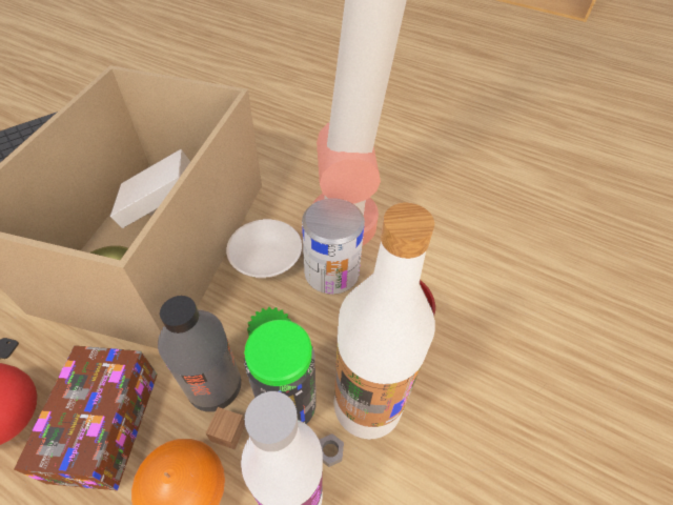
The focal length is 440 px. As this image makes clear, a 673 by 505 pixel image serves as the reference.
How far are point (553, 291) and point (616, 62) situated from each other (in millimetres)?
695

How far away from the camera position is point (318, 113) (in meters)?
0.838

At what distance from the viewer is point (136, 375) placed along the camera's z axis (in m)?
0.457

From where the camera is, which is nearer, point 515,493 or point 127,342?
point 515,493

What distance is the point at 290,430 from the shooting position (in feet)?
0.831

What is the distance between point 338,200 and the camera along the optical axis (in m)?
0.540

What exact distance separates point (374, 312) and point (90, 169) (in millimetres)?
488

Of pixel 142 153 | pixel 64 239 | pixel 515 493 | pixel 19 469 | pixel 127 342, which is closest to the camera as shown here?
pixel 19 469

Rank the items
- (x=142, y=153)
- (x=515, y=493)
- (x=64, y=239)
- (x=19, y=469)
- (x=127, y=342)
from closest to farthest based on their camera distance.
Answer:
(x=19, y=469) → (x=515, y=493) → (x=127, y=342) → (x=64, y=239) → (x=142, y=153)

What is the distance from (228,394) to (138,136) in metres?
0.437

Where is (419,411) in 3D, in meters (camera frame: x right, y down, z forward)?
(0.091, 0.177, 0.493)

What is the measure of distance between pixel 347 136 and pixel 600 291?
40.2 cm

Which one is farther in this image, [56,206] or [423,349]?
[56,206]

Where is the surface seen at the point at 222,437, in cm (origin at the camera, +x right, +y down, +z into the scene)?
(-11.4, 18.4, 44.4)

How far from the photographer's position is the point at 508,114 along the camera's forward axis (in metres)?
0.852

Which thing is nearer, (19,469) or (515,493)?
(19,469)

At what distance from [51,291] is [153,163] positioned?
310 millimetres

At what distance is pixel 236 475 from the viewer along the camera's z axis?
1.471 feet

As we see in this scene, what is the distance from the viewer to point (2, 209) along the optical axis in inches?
19.09

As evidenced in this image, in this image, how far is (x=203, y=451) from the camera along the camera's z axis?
1.328 feet

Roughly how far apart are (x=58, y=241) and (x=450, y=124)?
26.09 inches

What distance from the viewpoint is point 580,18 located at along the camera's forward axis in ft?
3.630

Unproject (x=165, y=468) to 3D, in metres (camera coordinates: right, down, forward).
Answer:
(-0.147, 0.186, 0.383)
